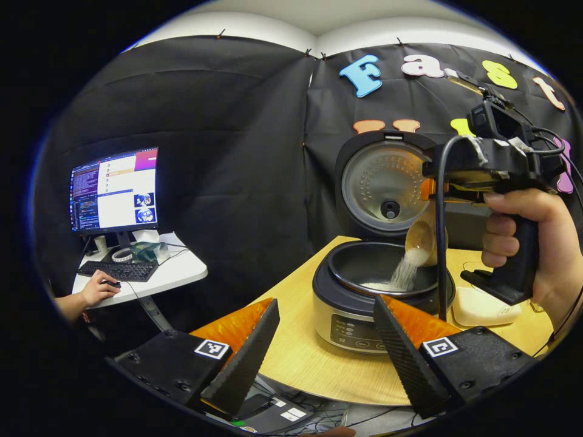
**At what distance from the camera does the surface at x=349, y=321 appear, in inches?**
8.1 inches.

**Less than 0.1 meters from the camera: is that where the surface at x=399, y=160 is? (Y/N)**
N.

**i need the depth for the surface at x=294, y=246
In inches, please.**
41.7 inches.

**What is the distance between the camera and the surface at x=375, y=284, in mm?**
344 millimeters.

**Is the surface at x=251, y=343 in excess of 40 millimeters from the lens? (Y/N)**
Y.

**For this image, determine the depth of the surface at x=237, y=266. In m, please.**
0.935 meters.

